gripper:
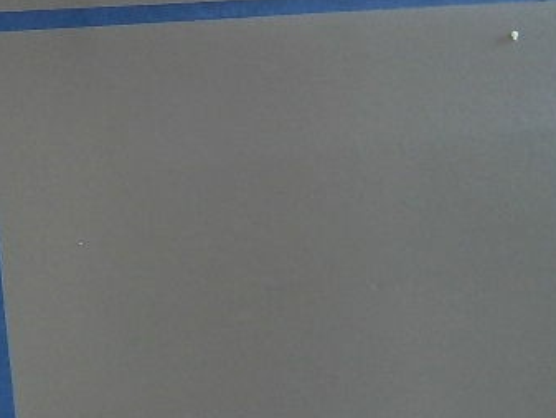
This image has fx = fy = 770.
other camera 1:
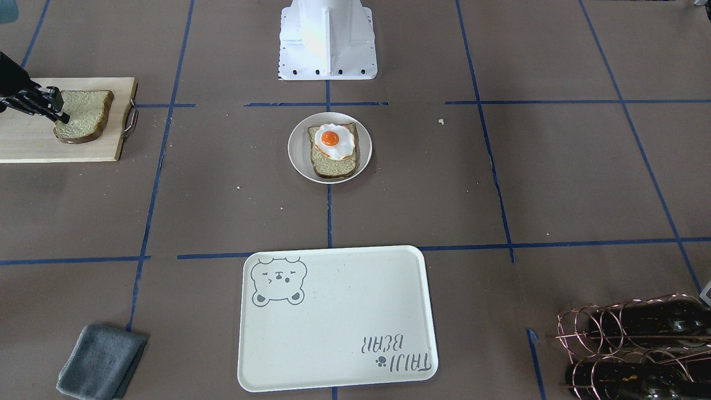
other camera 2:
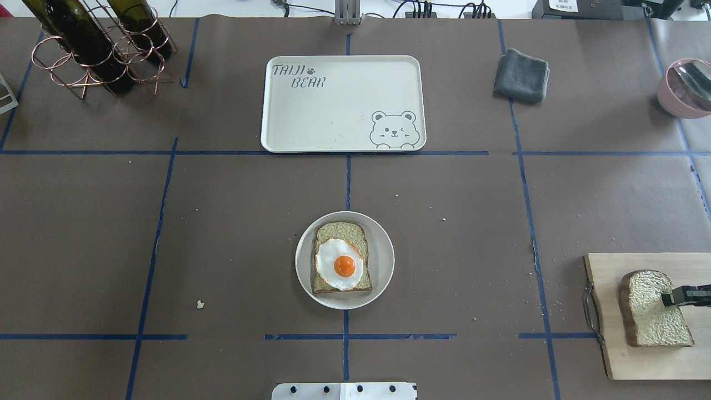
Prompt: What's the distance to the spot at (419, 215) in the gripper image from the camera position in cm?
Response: 45.1

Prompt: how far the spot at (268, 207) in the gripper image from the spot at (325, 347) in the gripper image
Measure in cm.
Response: 8.5

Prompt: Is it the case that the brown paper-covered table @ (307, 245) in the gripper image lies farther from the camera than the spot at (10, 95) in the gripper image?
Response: Yes.

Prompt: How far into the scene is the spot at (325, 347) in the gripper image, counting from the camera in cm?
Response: 43.7

